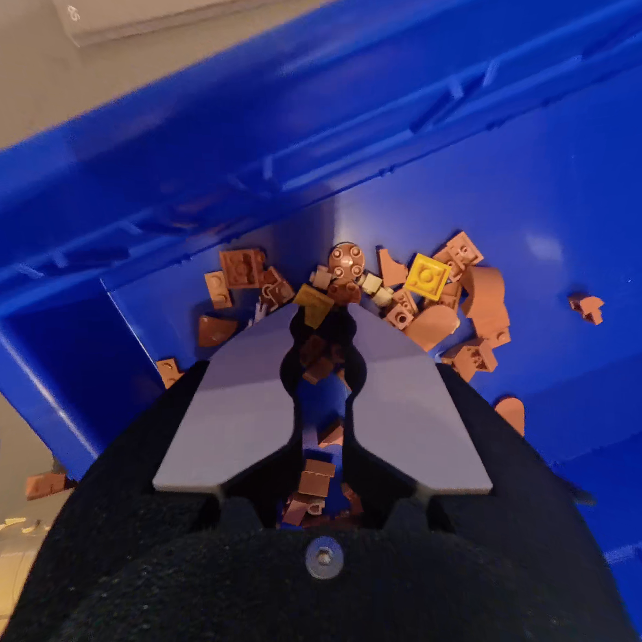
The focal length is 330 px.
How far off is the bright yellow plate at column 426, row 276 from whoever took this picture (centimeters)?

14.5 cm

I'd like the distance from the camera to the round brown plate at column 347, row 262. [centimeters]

14.4 cm

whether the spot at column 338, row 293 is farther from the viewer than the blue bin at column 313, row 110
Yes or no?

yes

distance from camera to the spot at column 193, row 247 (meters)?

0.125 m

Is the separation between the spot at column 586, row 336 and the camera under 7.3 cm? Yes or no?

no

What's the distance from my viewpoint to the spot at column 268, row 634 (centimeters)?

4.1 cm

